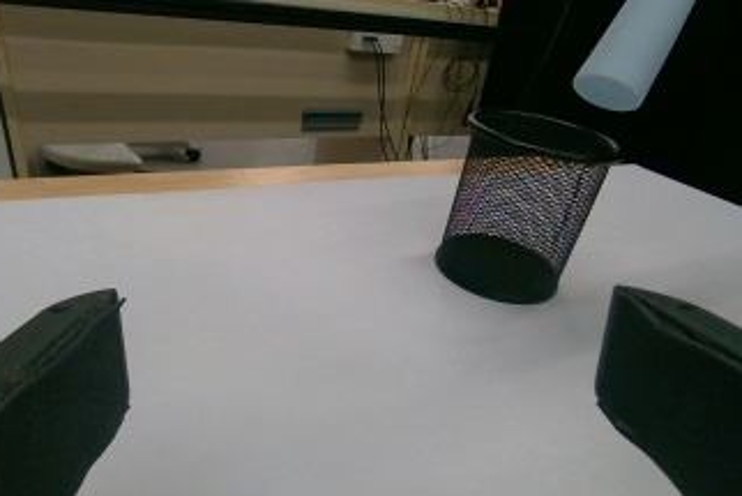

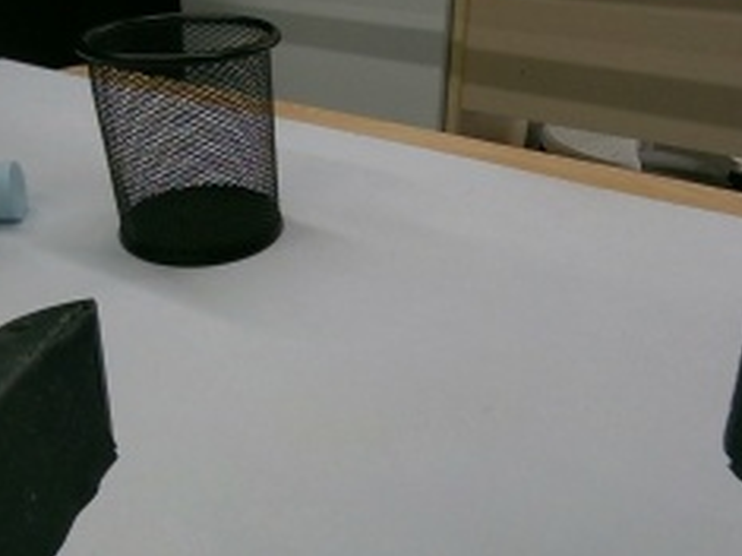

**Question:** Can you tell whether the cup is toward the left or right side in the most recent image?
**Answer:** left

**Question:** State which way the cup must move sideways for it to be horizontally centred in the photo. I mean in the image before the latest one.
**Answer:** left

